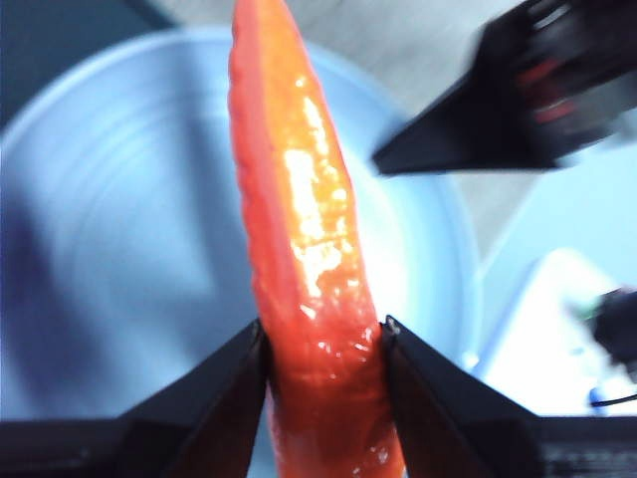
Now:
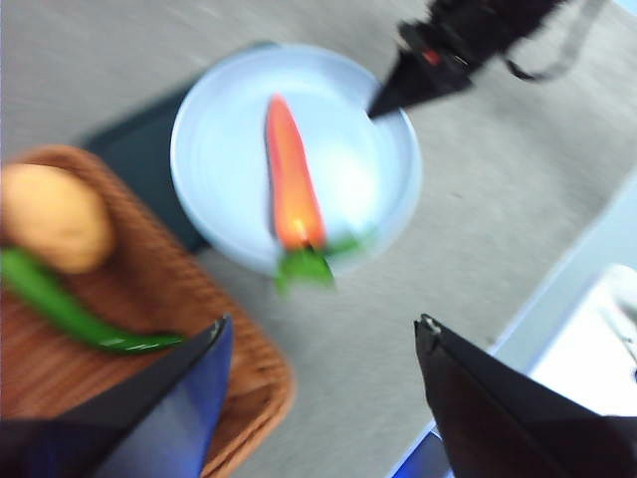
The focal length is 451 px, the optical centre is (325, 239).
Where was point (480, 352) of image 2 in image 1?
on the gripper
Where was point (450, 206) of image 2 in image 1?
hidden
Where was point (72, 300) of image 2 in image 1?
out of view
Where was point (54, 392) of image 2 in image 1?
out of view
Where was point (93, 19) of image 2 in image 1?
out of view
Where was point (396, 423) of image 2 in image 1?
out of view
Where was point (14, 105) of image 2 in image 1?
out of view
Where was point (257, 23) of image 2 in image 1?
out of view
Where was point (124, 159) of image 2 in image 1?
out of view
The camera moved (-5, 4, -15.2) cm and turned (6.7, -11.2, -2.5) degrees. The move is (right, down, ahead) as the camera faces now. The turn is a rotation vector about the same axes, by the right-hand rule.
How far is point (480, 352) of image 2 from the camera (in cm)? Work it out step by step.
In image 1: it moves with the camera, so can't triangulate
Depth ~ 10.6 cm
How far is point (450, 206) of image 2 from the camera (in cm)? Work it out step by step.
In image 1: hidden, so can't triangulate
Depth ~ 49.3 cm
